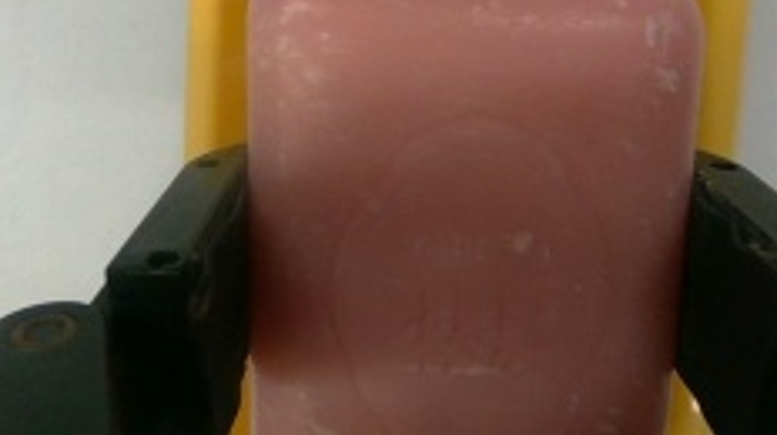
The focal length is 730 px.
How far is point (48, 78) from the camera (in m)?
0.171
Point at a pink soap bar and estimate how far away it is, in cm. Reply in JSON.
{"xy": [477, 88], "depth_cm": 7.0}
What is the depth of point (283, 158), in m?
0.074
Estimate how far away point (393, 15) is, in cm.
6.9
